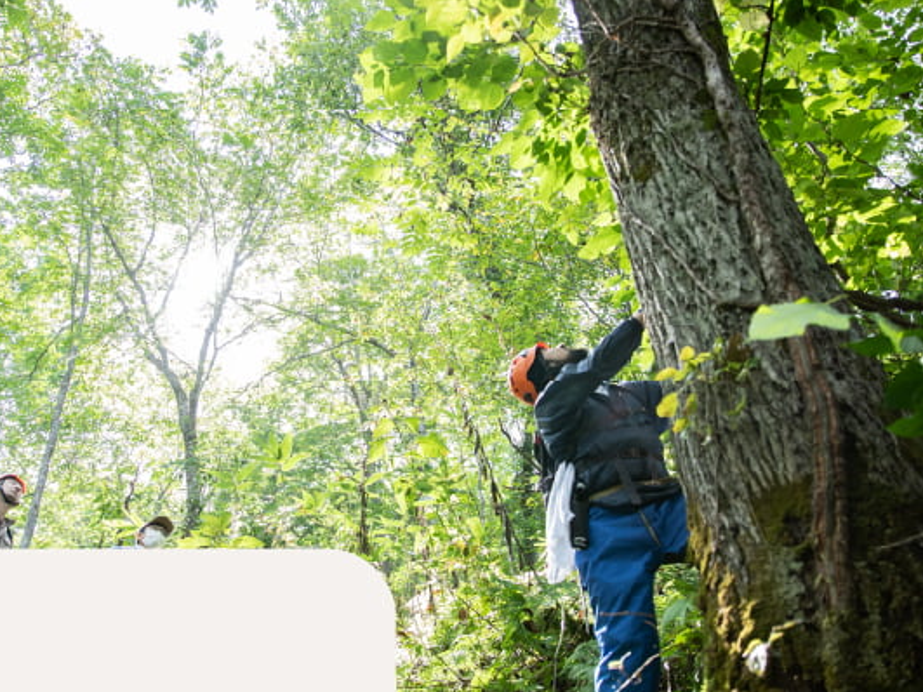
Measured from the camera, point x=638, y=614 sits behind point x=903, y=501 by 2.6 feet.
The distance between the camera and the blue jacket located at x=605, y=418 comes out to 8.5 feet.
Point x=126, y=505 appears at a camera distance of 7.8 feet.
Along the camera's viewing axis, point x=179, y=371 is 8.5 feet out.
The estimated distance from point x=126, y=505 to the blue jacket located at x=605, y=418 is 6.1 feet.
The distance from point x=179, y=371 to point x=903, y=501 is 7.5 feet.
